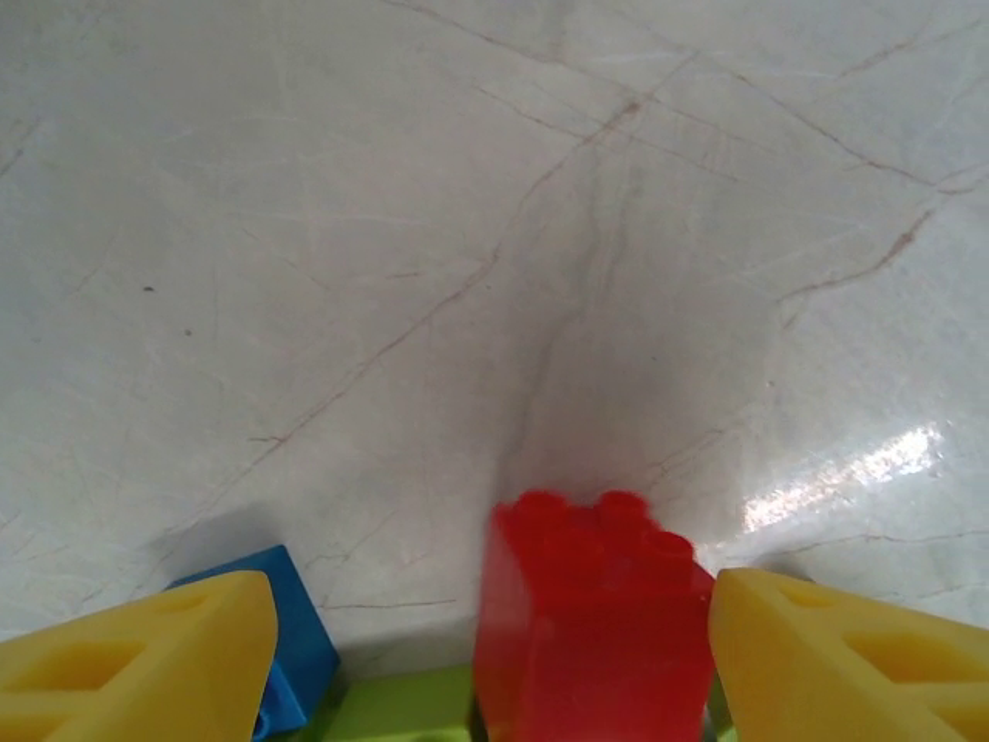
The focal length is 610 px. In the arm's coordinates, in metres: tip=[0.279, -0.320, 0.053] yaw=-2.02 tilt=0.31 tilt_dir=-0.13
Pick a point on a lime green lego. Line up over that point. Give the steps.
Lime green lego: pixel (396, 708)
Spot straight below the gripper: (497, 562)
Gap right in the picture ≈ -0.022 m
Gap up in the picture ≈ -0.039 m
Picture right, in the arm's axes = (cos(yaw), sin(yaw)) = (cos(-2.02), sin(-2.02)) = (-0.434, -0.901)
Picture up, in the arm's axes = (-sin(yaw), cos(yaw)) = (0.901, -0.434)
Move = gap right · picture right + gap up · picture up = -0.022 · (-0.434, -0.901) + (-0.039) · (0.901, -0.434) = (-0.026, 0.037) m
Goal = tip + move = (0.279, -0.320) + (-0.026, 0.037) = (0.253, -0.283) m
Length of the move = √((-0.026)² + 0.037²) = 0.045 m
Lined up before moving (within 0.02 m)? 0.045 ≥ 0.02, so no
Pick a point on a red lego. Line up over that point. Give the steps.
Red lego: pixel (595, 619)
Spot straight below the gripper: (497, 562)
Gap right in the picture ≈ 0.016 m
Gap up in the picture ≈ -0.001 m
Picture right, in the arm's axes = (cos(yaw), sin(yaw)) = (cos(-2.02), sin(-2.02)) = (-0.434, -0.901)
Picture up, in the arm's axes = (-sin(yaw), cos(yaw)) = (0.901, -0.434)
Move = gap right · picture right + gap up · picture up = 0.016 · (-0.434, -0.901) + (-0.001) · (0.901, -0.434) = (-0.008, -0.014) m
Goal = tip + move = (0.279, -0.320) + (-0.008, -0.014) = (0.271, -0.334) m
Length of the move = √((-0.008)² + (-0.014)²) = 0.016 m
Lined up before moving (within 0.02 m)? 0.016 < 0.02, so yes
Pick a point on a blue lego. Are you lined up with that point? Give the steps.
Blue lego: pixel (294, 634)
Spot straight below the gripper: (497, 562)
Gap right in the picture ≈ -0.045 m
Gap up in the picture ≈ -0.025 m
Picture right, in the arm's axes = (cos(yaw), sin(yaw)) = (cos(-2.02), sin(-2.02)) = (-0.434, -0.901)
Picture up, in the arm's axes = (-sin(yaw), cos(yaw)) = (0.901, -0.434)
Move = gap right · picture right + gap up · picture up = -0.045 · (-0.434, -0.901) + (-0.025) · (0.901, -0.434) = (-0.003, 0.051) m
Goal = tip + move = (0.279, -0.320) + (-0.003, 0.051) = (0.276, -0.269) m
Length of the move = √((-0.003)² + 0.051²) = 0.051 m
Lined up (within 0.02 m)? 0.051 ≥ 0.02, so no
